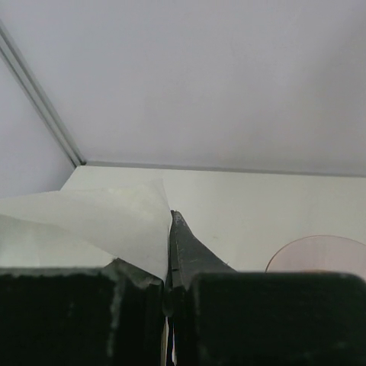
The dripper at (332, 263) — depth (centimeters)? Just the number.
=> 29
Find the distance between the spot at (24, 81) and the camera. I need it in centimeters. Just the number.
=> 69
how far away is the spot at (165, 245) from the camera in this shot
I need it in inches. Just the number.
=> 4
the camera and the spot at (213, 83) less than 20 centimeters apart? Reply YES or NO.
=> NO
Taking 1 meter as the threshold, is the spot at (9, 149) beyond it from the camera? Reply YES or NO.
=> NO
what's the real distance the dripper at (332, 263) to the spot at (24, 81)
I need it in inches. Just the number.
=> 29
